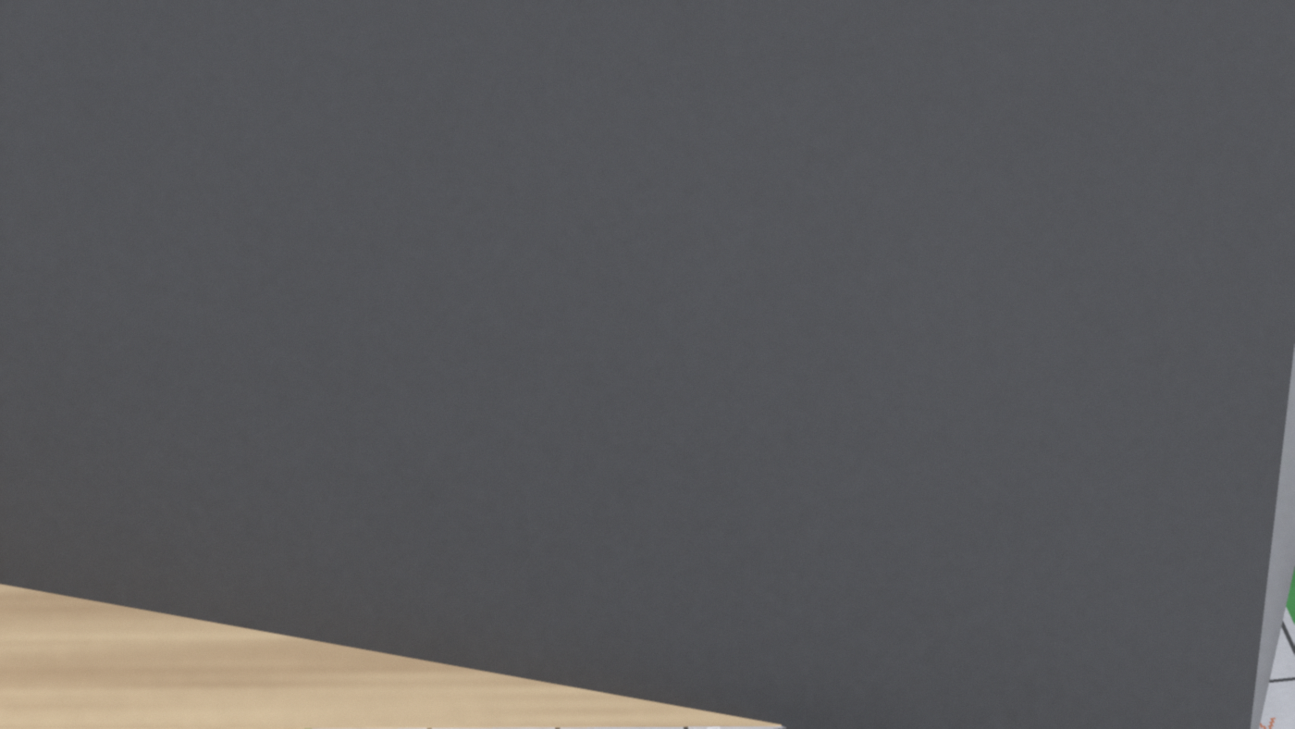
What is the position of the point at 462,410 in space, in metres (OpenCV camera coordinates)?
(-0.026, 0.007, 0.478)

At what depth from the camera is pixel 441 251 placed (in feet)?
1.521

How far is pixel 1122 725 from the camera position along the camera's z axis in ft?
1.560

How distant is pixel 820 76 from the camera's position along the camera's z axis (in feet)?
1.414

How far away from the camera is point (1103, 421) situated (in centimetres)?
44.8

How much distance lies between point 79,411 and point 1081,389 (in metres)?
0.151

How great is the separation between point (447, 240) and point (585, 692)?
0.257 feet

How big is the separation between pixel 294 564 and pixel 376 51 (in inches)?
3.63

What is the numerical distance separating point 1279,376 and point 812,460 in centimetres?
6.7

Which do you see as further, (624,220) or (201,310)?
(201,310)

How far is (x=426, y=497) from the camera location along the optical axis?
489mm

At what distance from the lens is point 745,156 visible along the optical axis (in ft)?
1.446

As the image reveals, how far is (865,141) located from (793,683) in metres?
0.093

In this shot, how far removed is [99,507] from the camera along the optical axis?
50.9 centimetres

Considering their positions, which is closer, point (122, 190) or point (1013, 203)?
point (1013, 203)

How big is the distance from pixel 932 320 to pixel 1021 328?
12mm

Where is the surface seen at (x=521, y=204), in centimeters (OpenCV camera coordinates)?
(-1.7, -2.2, 45.5)

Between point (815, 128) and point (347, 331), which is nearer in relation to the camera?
point (815, 128)

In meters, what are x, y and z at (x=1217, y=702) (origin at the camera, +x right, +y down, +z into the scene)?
(0.079, 0.047, 0.468)

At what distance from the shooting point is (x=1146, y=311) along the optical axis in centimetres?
43.6

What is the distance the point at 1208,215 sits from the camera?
16.76 inches
